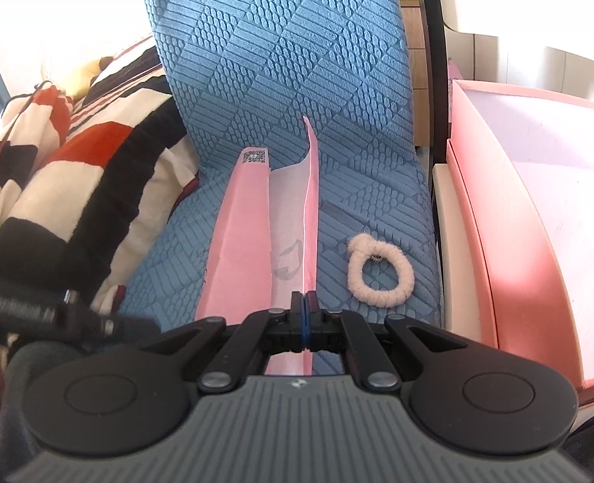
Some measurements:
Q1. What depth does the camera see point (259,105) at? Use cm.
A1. 36.5cm

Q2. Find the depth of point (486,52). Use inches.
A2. 27.9in

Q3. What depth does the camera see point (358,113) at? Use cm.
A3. 33.5cm

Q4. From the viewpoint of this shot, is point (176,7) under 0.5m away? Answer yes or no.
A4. yes

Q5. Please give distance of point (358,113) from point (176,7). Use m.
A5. 0.299m

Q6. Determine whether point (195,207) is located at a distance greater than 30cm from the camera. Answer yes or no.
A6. yes

